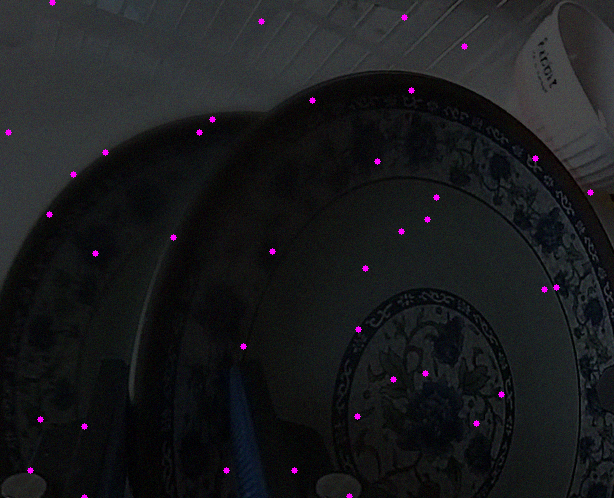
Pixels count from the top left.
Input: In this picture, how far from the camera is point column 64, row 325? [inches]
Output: 6.0 inches
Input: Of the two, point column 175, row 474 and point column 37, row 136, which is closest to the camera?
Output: point column 175, row 474
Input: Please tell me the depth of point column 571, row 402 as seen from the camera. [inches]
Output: 7.3 inches
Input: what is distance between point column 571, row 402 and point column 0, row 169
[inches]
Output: 8.4 inches
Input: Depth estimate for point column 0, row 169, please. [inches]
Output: 6.8 inches
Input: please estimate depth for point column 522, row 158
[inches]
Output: 7.3 inches
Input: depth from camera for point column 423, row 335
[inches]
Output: 6.6 inches
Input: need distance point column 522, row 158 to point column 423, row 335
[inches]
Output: 2.7 inches
